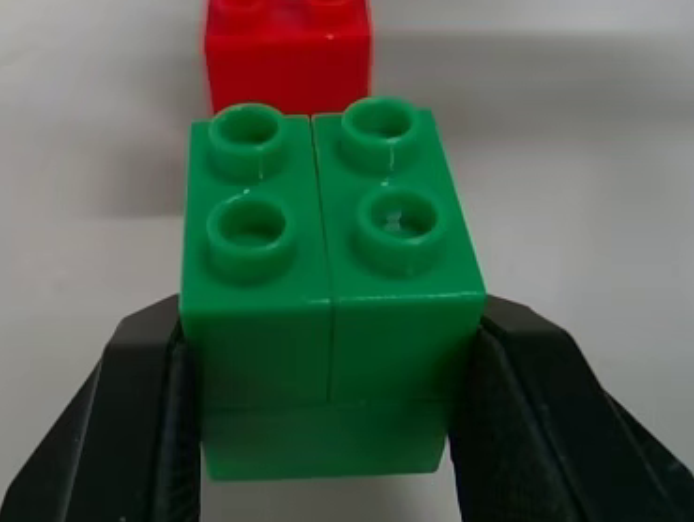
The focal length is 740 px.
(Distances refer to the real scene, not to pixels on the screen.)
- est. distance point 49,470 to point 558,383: 5 cm
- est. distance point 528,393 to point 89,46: 17 cm
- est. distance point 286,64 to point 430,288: 8 cm
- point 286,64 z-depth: 14 cm
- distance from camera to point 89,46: 19 cm
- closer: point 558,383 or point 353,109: Point 558,383
